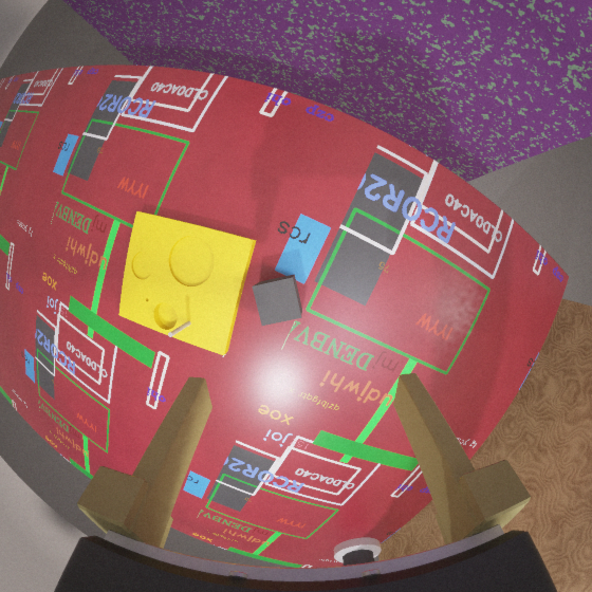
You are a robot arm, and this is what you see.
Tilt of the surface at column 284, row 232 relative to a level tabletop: 0 degrees
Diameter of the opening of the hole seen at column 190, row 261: 5.2 centimetres
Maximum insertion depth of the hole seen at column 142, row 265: 0.3 centimetres
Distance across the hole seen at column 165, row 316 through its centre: 3.0 centimetres
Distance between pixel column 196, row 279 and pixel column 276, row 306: 9.2 centimetres
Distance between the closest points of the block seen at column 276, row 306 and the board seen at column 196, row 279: 1.4 centimetres
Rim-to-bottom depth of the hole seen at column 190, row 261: 0.5 centimetres
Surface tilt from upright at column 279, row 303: 90 degrees
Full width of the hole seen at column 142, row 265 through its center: 3.0 centimetres
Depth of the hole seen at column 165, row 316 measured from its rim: 1.1 centimetres
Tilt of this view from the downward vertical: 10 degrees
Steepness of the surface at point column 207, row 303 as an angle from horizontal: 0 degrees
